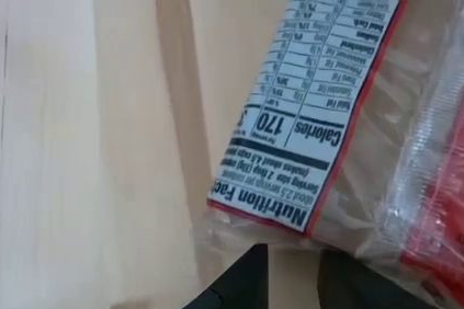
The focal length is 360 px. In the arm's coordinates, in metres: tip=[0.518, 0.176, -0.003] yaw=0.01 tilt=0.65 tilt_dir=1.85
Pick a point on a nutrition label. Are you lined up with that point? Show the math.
Nutrition label: pixel (291, 130)
Where the gripper would land, going straight down: (296, 259)
Offset right in the picture ≈ 0.002 m
Offset up in the picture ≈ 0.028 m
Picture right, in the arm's axes = (cos(yaw), sin(yaw)) = (cos(0.01), sin(0.01)) = (1.000, 0.010)
Picture up, in the arm's axes = (-sin(yaw), cos(yaw)) = (-0.010, 1.000)
Move = offset right · picture right + offset up · picture up = 0.002 · (1.000, 0.010) + 0.028 · (-0.010, 1.000) = (0.002, 0.028) m
Goal = tip + move = (0.518, 0.176) + (0.002, 0.028) = (0.520, 0.204) m
Length of the move = √(0.002² + 0.028²) = 0.028 m
Lined up (within 0.02 m)? 0.028 ≥ 0.02, so no
